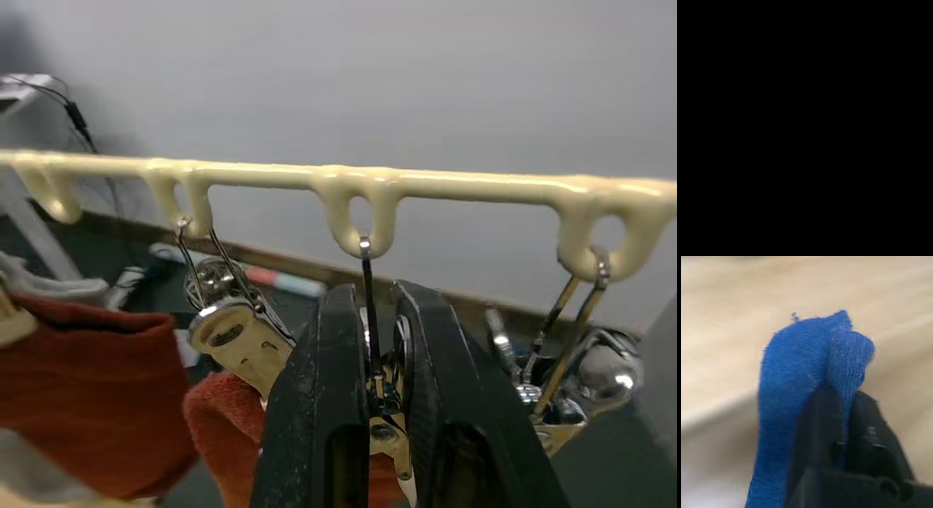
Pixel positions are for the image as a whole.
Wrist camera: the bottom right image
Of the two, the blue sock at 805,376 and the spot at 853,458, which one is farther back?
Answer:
the blue sock at 805,376
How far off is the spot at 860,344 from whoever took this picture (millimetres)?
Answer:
91mm
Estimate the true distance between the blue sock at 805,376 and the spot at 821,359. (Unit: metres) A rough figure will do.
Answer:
0.01m
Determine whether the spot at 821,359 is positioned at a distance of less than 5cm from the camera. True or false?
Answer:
false
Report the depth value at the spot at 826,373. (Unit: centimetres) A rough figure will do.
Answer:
9cm
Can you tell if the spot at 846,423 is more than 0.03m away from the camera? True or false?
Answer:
true
